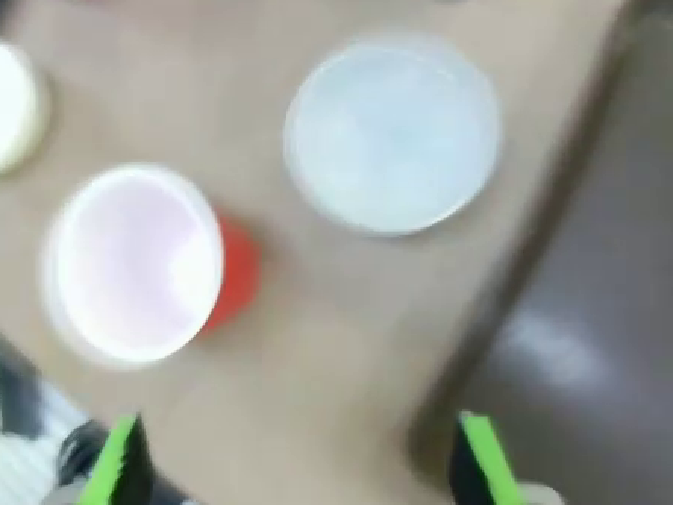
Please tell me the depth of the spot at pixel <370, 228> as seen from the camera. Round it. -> 31 centimeters
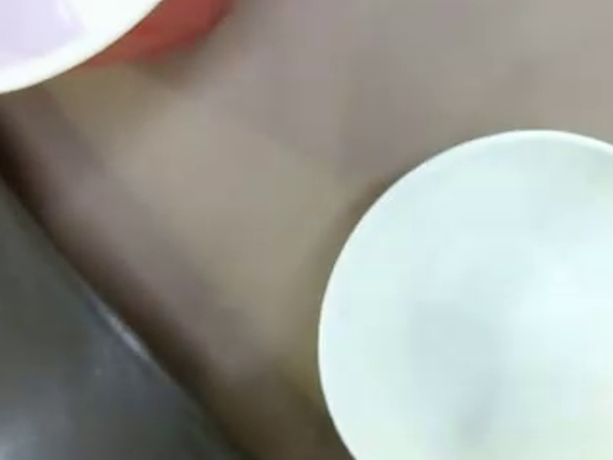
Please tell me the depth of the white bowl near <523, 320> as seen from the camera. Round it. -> 21 centimeters
